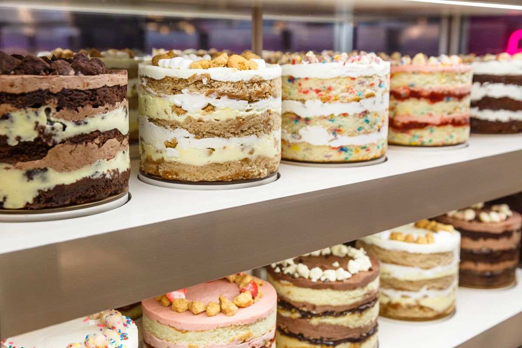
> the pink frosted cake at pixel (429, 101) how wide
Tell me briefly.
The pink frosted cake at pixel (429, 101): about 12.4 centimetres.
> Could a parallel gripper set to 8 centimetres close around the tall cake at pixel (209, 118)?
no
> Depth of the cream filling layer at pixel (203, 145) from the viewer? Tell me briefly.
90.6 centimetres, roughly.
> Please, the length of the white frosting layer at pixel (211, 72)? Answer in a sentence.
I'd guess 15.5 centimetres.
